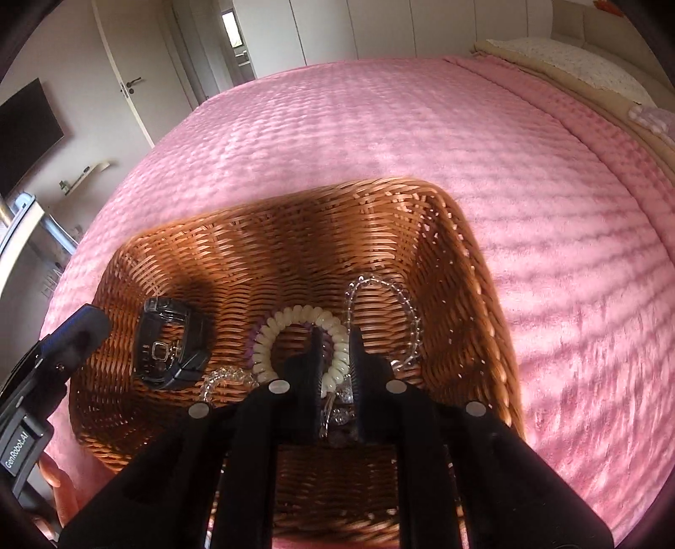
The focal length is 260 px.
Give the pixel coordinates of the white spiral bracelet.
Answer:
(304,325)

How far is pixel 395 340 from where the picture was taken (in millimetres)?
153

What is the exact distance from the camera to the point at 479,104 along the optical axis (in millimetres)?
385

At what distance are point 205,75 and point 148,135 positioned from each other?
6.209 feet

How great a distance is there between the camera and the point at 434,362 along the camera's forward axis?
0.132 m

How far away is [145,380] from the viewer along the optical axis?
131 mm

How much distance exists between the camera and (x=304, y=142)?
339 millimetres

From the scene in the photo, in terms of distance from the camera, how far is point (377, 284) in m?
0.176

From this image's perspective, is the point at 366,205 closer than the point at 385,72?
Yes

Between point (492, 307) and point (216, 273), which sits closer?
point (492, 307)

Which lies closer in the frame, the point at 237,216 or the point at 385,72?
the point at 237,216

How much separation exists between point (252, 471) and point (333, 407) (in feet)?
0.287

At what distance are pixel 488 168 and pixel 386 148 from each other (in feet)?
0.427

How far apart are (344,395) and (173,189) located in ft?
1.322

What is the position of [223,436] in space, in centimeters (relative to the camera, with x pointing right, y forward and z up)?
(-3.3, 6.1, -4.8)

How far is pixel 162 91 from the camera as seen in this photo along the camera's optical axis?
1.466 m

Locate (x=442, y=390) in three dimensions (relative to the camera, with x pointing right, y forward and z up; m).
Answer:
(0.056, 0.119, -0.061)

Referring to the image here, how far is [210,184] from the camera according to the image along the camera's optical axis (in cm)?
32.1
